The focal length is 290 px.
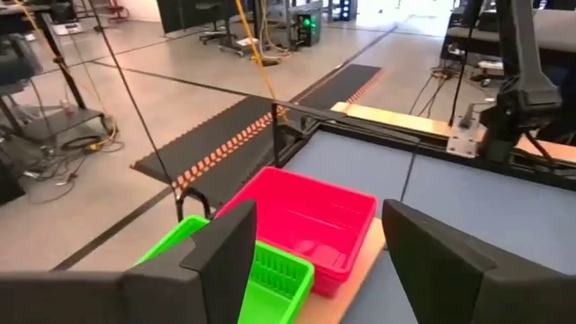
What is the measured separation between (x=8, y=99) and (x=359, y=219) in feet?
10.086

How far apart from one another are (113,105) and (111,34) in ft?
9.356

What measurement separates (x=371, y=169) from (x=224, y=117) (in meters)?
2.264

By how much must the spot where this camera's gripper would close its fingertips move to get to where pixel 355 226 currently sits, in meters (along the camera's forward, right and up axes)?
(0.256, 0.072, -0.058)

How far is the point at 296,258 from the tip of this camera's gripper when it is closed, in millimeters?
176

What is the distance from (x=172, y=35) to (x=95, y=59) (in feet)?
5.334

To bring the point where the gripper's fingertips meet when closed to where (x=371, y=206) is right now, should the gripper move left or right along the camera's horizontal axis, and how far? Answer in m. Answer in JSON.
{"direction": "right", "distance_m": 0.084}

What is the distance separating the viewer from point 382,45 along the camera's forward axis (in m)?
4.629

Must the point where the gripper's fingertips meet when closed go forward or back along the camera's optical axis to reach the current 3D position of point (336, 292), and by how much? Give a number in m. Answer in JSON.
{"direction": "forward", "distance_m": 0.223}

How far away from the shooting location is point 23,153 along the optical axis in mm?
2135

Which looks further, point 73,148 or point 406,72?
point 406,72

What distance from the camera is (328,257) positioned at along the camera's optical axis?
35.2cm

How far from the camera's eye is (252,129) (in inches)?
97.18

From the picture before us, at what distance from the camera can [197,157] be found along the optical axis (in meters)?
2.131

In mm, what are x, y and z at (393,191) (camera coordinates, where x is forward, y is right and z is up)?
(521, 185, -47)

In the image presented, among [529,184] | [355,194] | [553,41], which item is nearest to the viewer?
[355,194]

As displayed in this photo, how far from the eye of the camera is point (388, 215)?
3.88 inches

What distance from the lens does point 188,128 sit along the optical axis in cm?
250.3

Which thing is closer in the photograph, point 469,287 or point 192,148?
point 469,287

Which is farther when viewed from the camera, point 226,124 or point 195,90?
point 195,90

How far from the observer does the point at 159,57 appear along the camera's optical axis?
14.061 ft

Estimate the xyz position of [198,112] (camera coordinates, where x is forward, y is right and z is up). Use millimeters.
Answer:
(2760, -873, 504)

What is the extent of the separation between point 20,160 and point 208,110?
1446 mm

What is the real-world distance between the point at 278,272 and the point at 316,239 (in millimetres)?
97

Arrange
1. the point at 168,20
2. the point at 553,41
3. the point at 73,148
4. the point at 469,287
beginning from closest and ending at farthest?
1. the point at 469,287
2. the point at 553,41
3. the point at 73,148
4. the point at 168,20

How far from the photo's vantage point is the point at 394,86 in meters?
3.191

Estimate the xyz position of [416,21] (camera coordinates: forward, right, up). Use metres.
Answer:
(5.003, 2.177, 2.494)
